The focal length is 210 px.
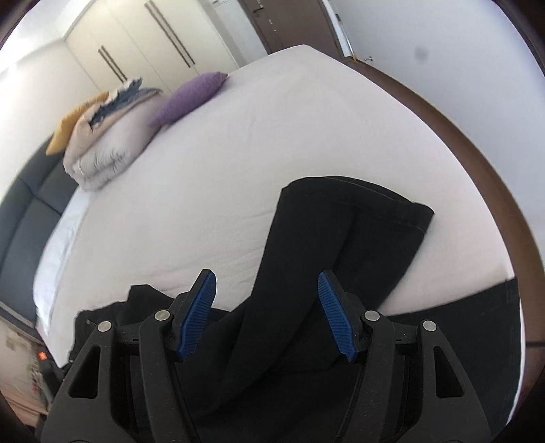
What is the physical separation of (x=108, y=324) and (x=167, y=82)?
7.943 feet

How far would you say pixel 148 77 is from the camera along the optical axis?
5.200ft

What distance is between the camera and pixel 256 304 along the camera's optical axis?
200mm

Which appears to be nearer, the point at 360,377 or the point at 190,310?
the point at 360,377

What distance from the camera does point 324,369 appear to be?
148 millimetres

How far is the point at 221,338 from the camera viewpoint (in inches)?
7.50

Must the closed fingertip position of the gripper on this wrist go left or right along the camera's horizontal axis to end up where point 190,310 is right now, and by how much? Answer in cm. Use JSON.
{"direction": "left", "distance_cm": 3.5}

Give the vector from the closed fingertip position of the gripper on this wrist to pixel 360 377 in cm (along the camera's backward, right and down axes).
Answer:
(8.3, 2.7, 1.2)

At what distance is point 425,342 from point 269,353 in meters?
0.155

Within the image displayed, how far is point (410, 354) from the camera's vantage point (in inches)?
2.17

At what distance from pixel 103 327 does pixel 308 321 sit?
168 mm

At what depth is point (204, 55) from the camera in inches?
60.60

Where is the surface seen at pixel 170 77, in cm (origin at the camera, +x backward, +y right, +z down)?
(-165.4, -102.6, -148.3)

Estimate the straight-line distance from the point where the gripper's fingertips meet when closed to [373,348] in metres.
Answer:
0.082

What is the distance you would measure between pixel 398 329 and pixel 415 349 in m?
0.013

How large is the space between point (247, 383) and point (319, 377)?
0.222ft

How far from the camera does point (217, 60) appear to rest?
160.2cm

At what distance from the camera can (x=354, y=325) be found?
69 mm

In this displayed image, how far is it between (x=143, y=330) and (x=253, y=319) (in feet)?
0.483

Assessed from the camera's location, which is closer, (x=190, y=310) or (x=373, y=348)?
(x=373, y=348)

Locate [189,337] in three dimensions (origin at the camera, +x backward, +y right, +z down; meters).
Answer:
(-0.072, -0.032, 0.048)

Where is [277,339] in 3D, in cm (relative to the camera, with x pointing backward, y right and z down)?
(-17.6, 0.9, 11.3)

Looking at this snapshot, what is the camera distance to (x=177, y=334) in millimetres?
66
